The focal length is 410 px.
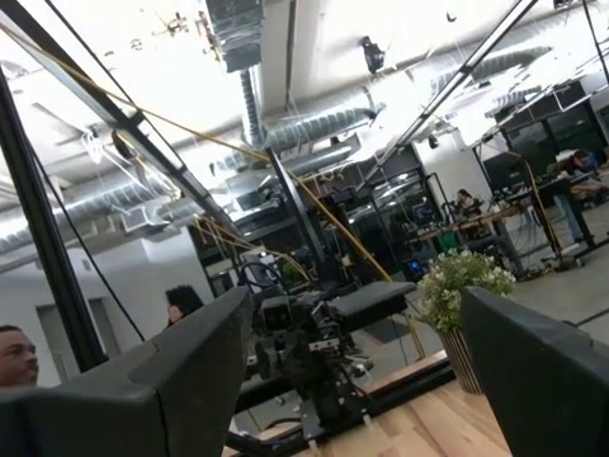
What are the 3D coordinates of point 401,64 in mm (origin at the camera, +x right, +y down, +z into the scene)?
(1091, -1840, 4569)

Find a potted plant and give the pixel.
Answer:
(454,298)

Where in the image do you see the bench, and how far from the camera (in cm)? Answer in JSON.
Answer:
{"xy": [420, 419], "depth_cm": 67.0}

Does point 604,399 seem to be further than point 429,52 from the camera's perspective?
No

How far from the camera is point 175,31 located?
308.7 cm

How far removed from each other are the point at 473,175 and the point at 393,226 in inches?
47.56

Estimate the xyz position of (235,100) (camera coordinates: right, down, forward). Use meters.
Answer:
(-0.674, -1.252, 4.089)

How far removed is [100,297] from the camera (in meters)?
4.816

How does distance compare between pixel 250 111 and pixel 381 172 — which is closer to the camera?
pixel 250 111

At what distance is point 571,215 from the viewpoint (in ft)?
13.718

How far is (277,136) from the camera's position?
187.29 inches

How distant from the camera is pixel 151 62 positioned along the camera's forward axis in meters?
3.285

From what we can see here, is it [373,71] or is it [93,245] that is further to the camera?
[93,245]

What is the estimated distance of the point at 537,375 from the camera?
7.3 cm

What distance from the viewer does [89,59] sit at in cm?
301.8

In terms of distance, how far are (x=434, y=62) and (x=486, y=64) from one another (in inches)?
28.21

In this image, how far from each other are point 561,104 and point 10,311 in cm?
683.3

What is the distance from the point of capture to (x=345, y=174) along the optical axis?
210.46 inches

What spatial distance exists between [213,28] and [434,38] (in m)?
2.628
